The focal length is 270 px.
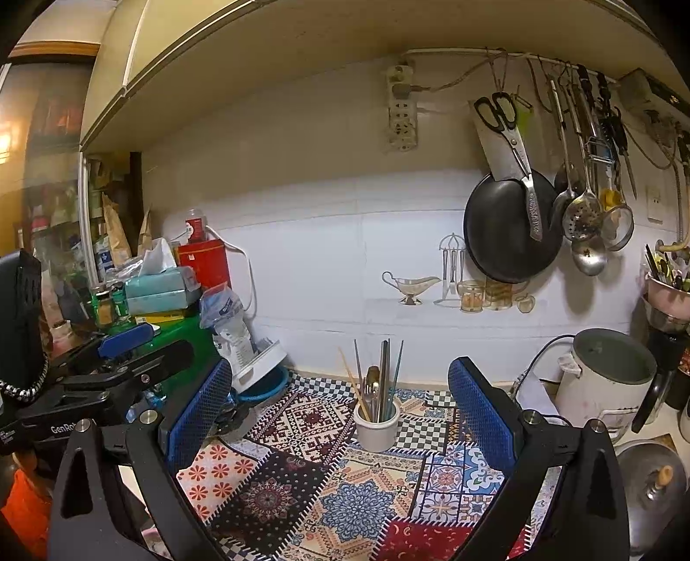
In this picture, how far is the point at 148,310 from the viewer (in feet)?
1.90

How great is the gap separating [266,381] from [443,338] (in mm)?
478

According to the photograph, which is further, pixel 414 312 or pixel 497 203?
pixel 414 312

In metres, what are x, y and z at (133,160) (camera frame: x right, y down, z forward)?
(-0.843, -0.489, 0.751)

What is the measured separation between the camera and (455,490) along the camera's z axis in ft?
1.14

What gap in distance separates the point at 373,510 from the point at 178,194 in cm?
101.6

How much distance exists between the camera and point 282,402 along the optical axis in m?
0.66

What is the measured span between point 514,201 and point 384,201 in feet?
0.92

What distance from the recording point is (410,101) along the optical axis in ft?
1.51

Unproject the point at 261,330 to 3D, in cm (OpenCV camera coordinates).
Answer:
(-25.3, 15.0, 77.8)

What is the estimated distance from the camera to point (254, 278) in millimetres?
735

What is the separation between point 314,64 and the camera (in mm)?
481

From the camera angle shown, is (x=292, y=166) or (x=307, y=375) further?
(x=307, y=375)

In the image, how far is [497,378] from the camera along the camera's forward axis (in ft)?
1.92

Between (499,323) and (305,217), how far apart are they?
531 mm

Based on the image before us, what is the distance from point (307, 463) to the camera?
1.503 feet

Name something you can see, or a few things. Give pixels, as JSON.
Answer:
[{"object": "pot lid", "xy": [650, 477]}]

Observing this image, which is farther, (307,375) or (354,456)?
(307,375)
